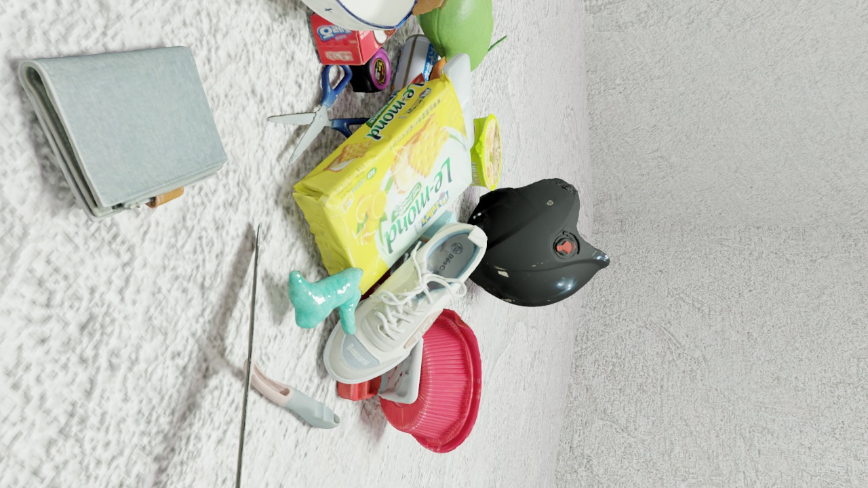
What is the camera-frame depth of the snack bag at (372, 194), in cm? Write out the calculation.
Edges: (314, 241), (466, 107)
Physical size across the view ≈ 22.9 cm
Size in the image = √((466 − 314)² + (241 − 107)²) = 203 px
Focal length ≈ 620 px
Distance = focal length × physical size ÷ size in the image = 620 × 22.9 ÷ 203 = 69.9 cm
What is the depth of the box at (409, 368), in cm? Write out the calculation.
Edges: (378, 289), (355, 401)
Physical size across the view ≈ 14.4 cm
Size in the image = √((378 − 355)² + (401 − 289)²) = 114 px
Distance = focal length × physical size ÷ size in the image = 620 × 14.4 ÷ 114 = 78.3 cm
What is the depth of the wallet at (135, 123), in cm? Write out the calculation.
Edges: (106, 53), (157, 204)
Physical size across the view ≈ 11.0 cm
Size in the image = √((157 − 106)² + (204 − 53)²) = 159 px
Distance = focal length × physical size ÷ size in the image = 620 × 11.0 ÷ 159 = 42.9 cm
